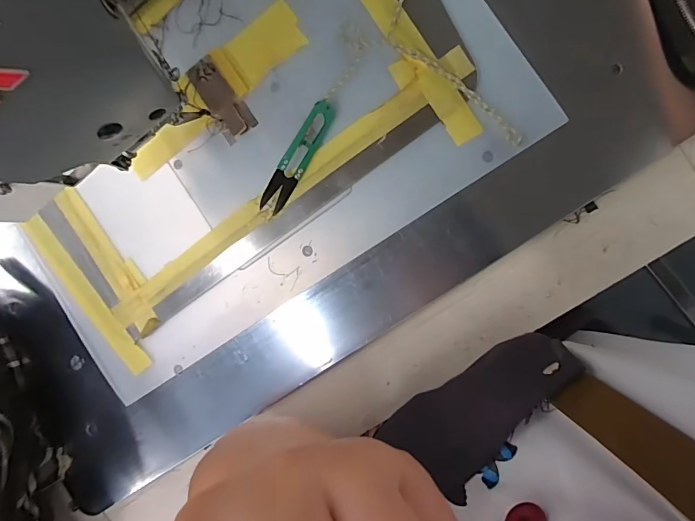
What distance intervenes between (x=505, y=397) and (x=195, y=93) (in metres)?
0.358

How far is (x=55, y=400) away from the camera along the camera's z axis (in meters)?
0.454

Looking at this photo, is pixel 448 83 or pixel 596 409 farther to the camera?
pixel 448 83

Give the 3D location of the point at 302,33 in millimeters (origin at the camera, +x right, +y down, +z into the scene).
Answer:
(-38, -197, 361)

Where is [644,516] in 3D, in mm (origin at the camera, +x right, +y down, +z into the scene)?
(142, 122, 183)

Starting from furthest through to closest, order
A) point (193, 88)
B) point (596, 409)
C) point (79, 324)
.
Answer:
point (79, 324) > point (193, 88) > point (596, 409)

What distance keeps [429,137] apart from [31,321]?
445mm

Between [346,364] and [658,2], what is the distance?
0.386 meters

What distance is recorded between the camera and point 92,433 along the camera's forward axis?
1.439ft

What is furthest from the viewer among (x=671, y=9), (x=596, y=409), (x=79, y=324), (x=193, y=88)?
(x=79, y=324)

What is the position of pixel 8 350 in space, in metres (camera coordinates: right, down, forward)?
(-0.343, 0.091, 0.449)

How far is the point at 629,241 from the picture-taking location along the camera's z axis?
32.0 cm

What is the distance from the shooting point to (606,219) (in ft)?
1.059

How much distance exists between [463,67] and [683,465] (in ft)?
0.988

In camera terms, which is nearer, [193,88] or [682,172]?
[682,172]

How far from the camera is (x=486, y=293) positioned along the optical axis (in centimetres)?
34.8

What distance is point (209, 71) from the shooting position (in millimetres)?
378

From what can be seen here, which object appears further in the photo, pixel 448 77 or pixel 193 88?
pixel 193 88

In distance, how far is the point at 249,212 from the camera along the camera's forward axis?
38.0 cm

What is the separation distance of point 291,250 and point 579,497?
0.278m

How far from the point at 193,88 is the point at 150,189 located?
0.220 metres

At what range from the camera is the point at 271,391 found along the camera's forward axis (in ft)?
1.299

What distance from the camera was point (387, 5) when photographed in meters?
0.337
